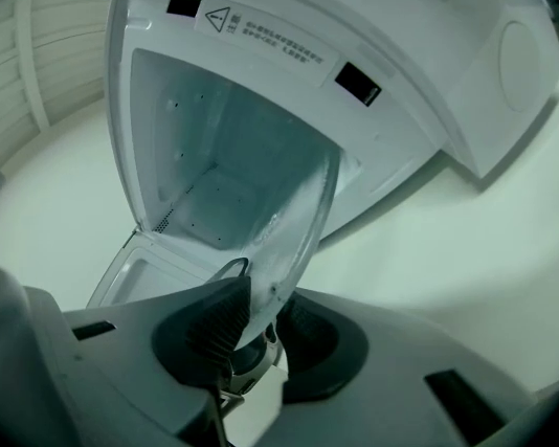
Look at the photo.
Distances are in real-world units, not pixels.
Measure the straight-line distance from the spot at pixel (148, 97) to the spot at pixel (187, 243). Answer: About 23.6cm.
From where the camera is, is the spot at pixel (148, 97) the more distant one compared to the spot at pixel (187, 151)? Yes or no? Answer: No.
depth from camera for the spot at pixel (187, 243) Answer: About 26.3cm.
Tell me the distance between the spot at pixel (187, 151) and the spot at pixel (160, 224). Answer: About 14.4cm.
Could you figure out which of the spot at pixel (242, 181) and the spot at pixel (153, 91) is farther away? Answer: The spot at pixel (242, 181).
For this photo, is the spot at pixel (160, 224) or the spot at pixel (213, 99) closer to the camera? Answer: The spot at pixel (213, 99).
how far away is the spot at pixel (153, 91) from the spot at pixel (242, 181) Answer: About 31.3cm.
